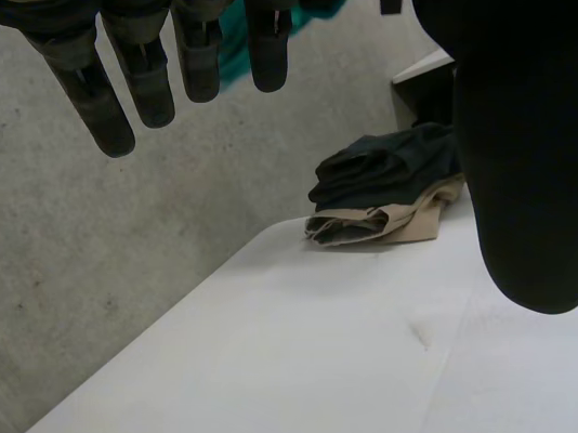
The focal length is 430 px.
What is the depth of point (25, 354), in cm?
60.8
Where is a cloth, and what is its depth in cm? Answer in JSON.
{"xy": [386, 224], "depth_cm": 58.3}
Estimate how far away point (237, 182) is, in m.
0.977
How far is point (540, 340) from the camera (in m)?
0.347
